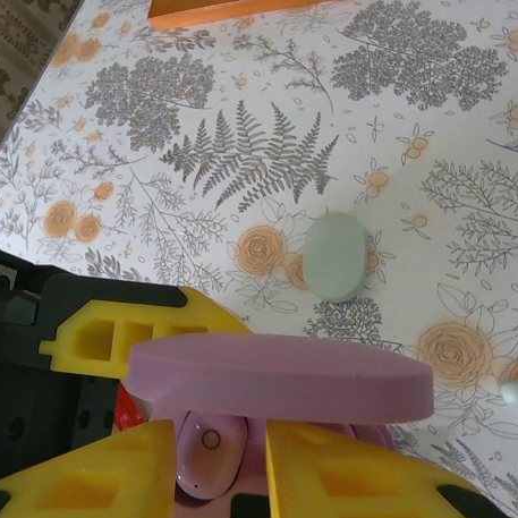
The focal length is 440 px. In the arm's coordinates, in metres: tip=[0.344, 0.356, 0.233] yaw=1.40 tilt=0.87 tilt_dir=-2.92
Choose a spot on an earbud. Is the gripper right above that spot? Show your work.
Earbud: at (201, 465)
Where the gripper would land: (238, 439)
Error right in the picture ≈ -0.008 m
Error up in the picture ≈ -0.005 m
Picture right, in the arm's axes = (cos(yaw), sin(yaw)) = (cos(1.40), sin(1.40)) = (0.170, 0.985)
Picture up, in the arm's axes = (-sin(yaw), cos(yaw)) = (-0.985, 0.170)
Move = error right · picture right + error up · picture up = -0.008 · (0.170, 0.985) + (-0.005) · (-0.985, 0.170) = (0.004, -0.009) m
New position = tip + move = (0.344, 0.356) + (0.004, -0.009) = (0.348, 0.347) m
Distance to move = √(0.004² + (-0.009)²) = 0.010 m
Lined up (within 0.02 m)? 0.010 < 0.02, so yes
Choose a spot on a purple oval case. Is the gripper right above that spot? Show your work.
Purple oval case: at (265, 376)
Where the gripper would land: (238, 439)
Error right in the picture ≈ 0.018 m
Error up in the picture ≈ 0.010 m
Picture right, in the arm's axes = (cos(yaw), sin(yaw)) = (cos(1.40), sin(1.40)) = (0.170, 0.985)
Picture up, in the arm's axes = (-sin(yaw), cos(yaw)) = (-0.985, 0.170)
Move = error right · picture right + error up · picture up = 0.018 · (0.170, 0.985) + 0.010 · (-0.985, 0.170) = (-0.007, 0.019) m
New position = tip + move = (0.344, 0.356) + (-0.007, 0.019) = (0.337, 0.375) m
Distance to move = √((-0.007)² + 0.019²) = 0.02025 m
Lined up (within 0.02 m)? 0.02025 ≥ 0.02, so no
